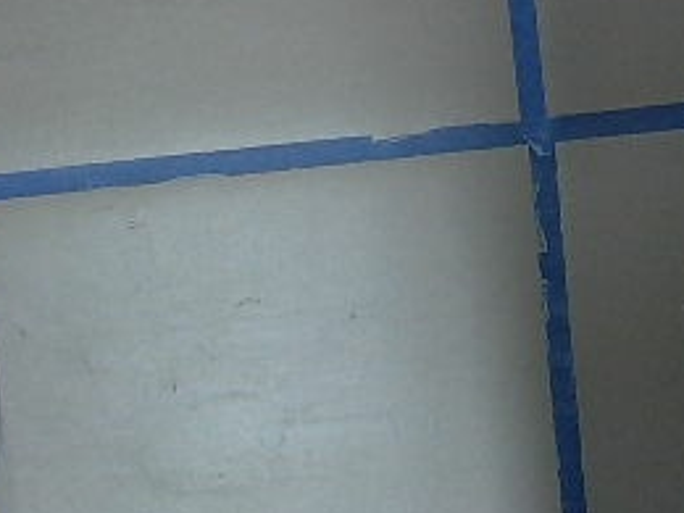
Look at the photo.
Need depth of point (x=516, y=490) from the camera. ~0.484 metres
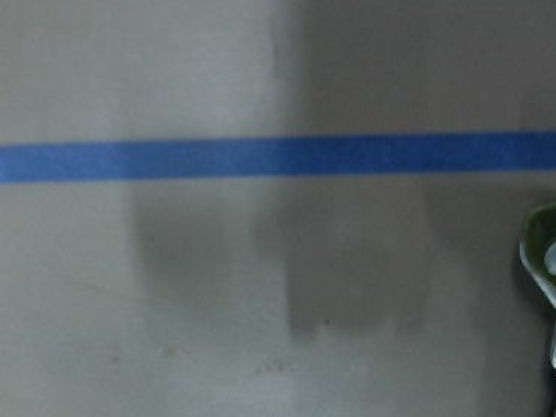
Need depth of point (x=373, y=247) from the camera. ~0.177 metres
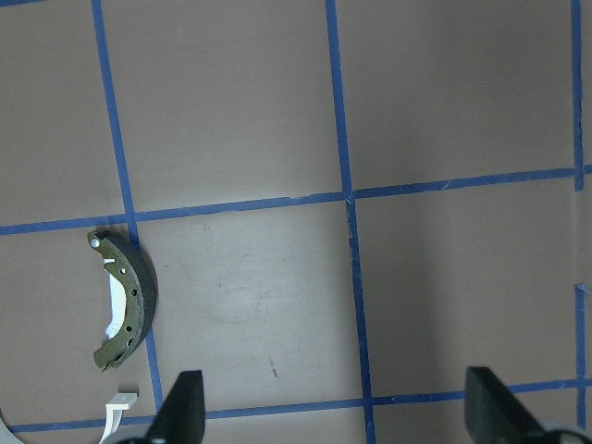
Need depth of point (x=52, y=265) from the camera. ~0.482 metres
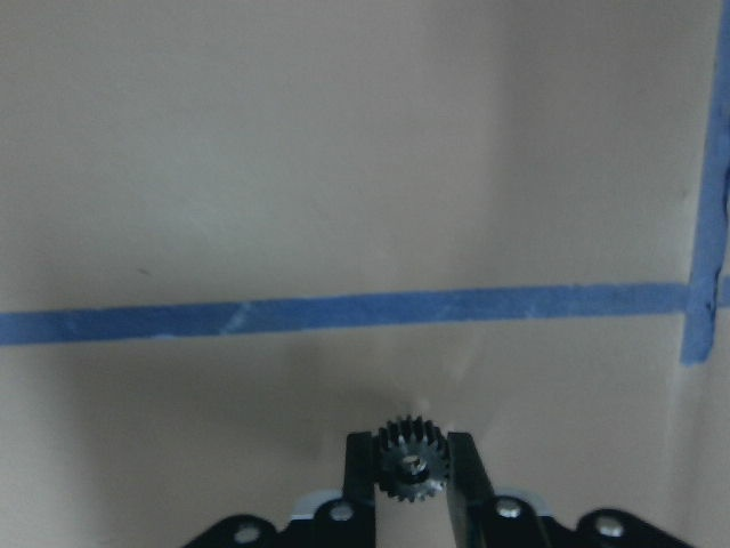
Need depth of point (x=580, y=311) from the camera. ~0.158 metres
